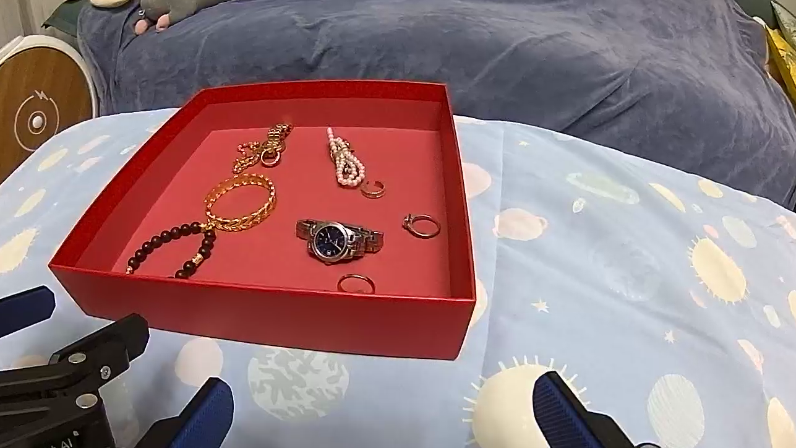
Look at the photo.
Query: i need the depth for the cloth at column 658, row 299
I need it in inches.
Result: 8.0 inches
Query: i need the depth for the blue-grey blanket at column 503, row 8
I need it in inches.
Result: 30.4 inches
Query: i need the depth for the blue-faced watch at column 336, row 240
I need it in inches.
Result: 8.8 inches
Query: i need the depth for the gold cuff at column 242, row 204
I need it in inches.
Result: 10.6 inches
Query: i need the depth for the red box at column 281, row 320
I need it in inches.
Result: 6.7 inches
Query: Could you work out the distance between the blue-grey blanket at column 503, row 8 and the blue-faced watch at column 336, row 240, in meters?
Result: 0.915 meters
